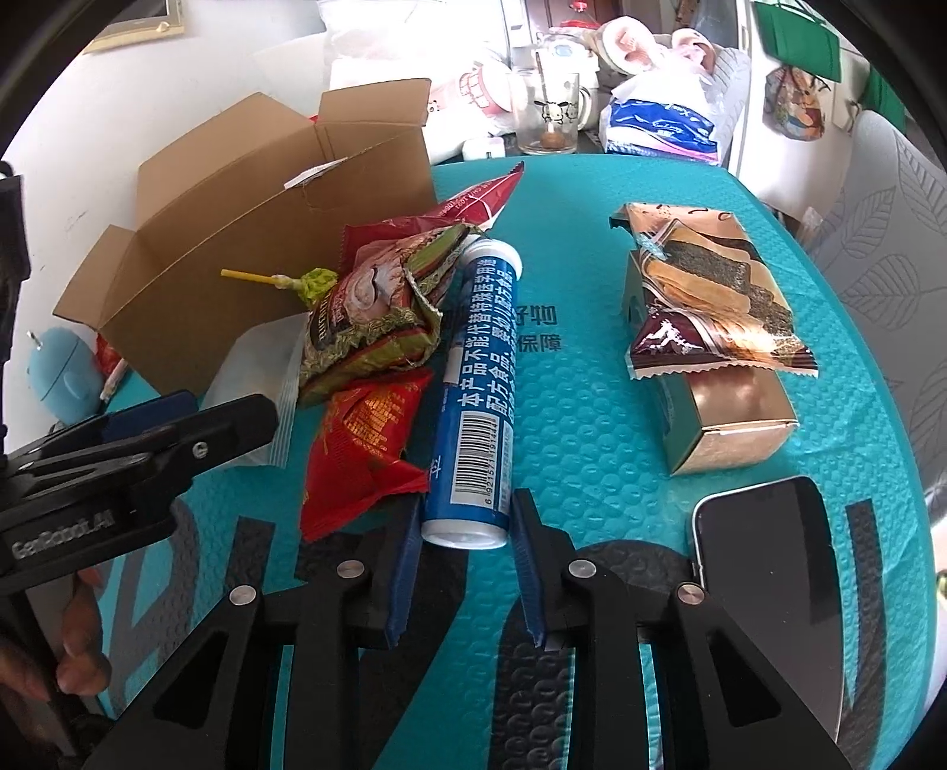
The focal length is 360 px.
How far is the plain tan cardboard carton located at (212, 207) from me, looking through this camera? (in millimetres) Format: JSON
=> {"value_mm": 283}
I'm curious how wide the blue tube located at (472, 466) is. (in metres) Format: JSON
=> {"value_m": 0.025}
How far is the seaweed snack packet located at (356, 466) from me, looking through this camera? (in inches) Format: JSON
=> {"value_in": 4.8}
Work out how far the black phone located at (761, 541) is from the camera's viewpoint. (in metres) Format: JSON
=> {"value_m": 0.095}
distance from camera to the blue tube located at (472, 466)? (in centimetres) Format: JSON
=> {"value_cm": 11.1}
